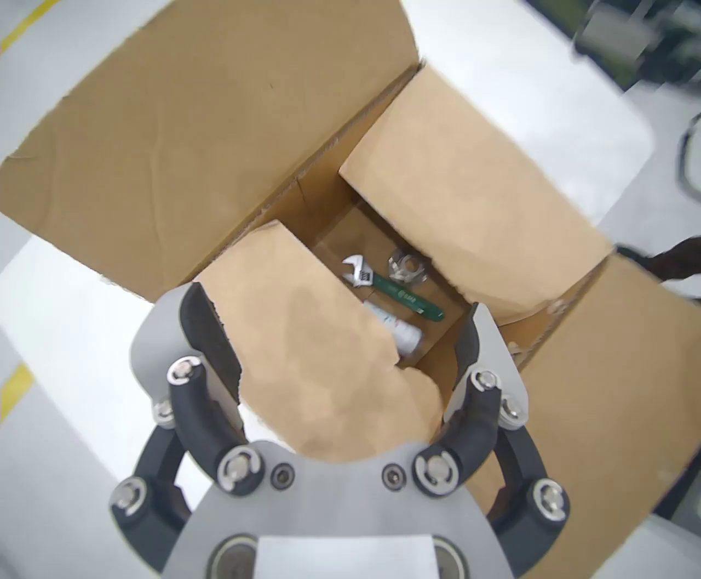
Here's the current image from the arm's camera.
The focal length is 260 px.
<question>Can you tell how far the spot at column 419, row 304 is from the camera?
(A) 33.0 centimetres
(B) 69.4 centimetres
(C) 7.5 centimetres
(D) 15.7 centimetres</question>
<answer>(A)</answer>
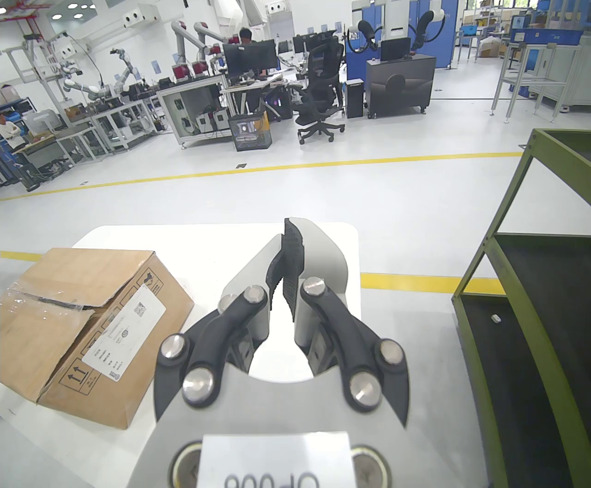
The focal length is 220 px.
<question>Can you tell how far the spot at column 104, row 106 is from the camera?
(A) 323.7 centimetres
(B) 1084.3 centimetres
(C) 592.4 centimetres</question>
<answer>(A)</answer>
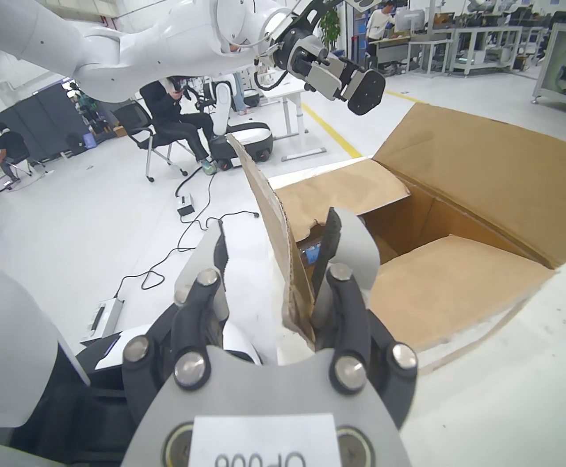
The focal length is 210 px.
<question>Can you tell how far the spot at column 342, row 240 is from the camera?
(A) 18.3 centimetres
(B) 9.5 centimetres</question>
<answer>(B)</answer>
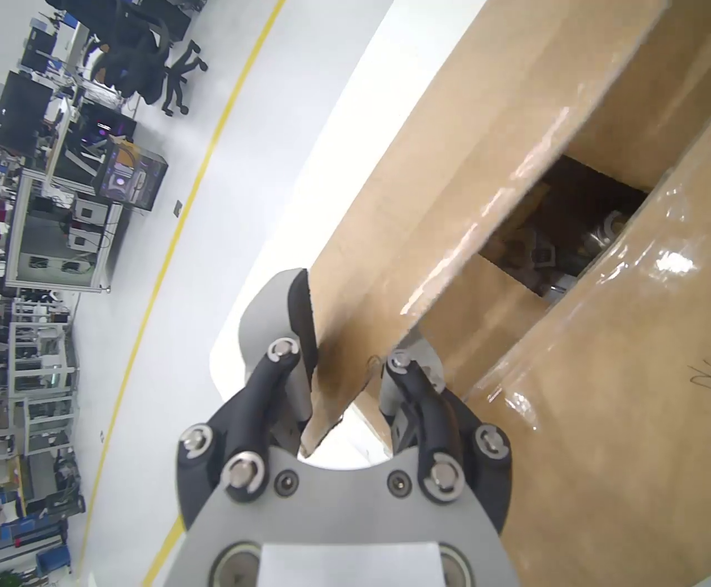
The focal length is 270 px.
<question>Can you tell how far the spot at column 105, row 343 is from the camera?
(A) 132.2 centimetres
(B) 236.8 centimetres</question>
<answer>(B)</answer>
